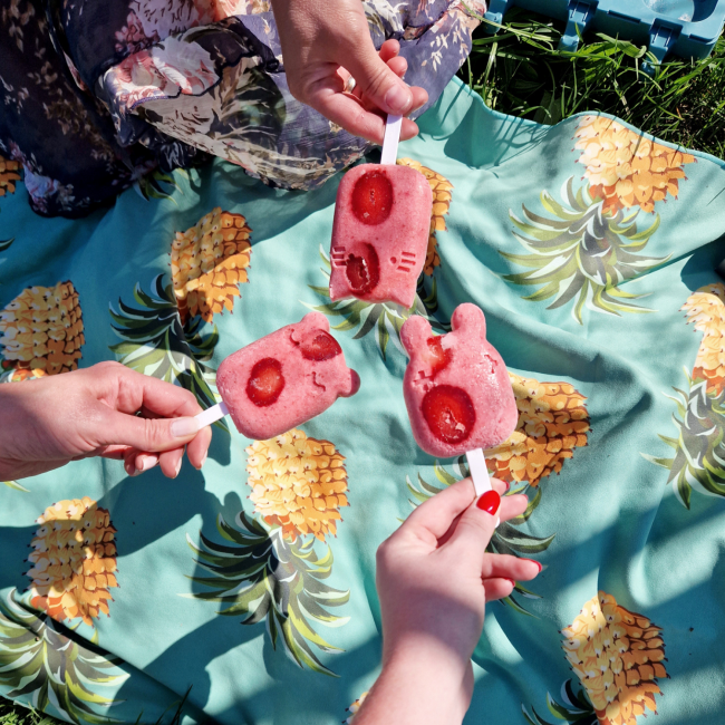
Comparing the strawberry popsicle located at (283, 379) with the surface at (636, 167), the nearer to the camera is the strawberry popsicle located at (283, 379).
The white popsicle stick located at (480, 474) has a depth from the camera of 51 centimetres.
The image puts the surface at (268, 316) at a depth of 62 centimetres.
